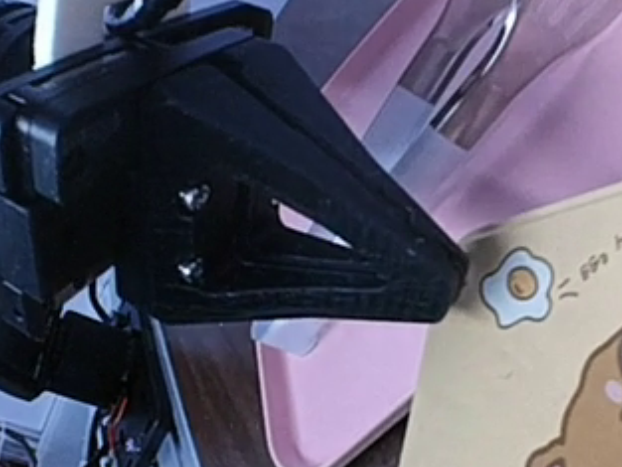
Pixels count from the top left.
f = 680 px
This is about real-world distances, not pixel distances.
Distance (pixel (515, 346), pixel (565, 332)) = 1.3 centimetres
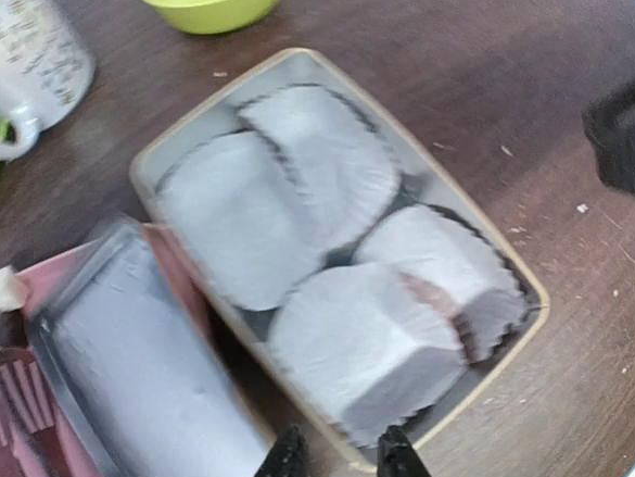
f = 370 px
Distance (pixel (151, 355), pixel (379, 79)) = 22.9 centimetres
